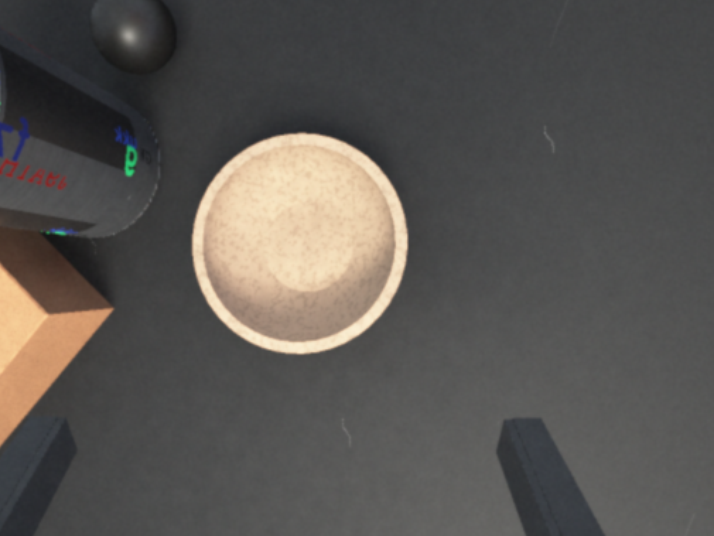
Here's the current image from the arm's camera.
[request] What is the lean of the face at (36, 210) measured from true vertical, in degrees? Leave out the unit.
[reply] 0
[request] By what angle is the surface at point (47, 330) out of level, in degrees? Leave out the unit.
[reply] 90
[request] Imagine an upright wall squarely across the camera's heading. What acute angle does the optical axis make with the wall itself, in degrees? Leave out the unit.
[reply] 6
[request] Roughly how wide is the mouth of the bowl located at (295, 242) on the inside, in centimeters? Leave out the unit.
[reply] 8.6
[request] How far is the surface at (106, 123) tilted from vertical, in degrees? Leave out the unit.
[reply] 0
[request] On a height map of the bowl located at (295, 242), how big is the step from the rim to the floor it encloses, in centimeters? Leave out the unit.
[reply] 2.5
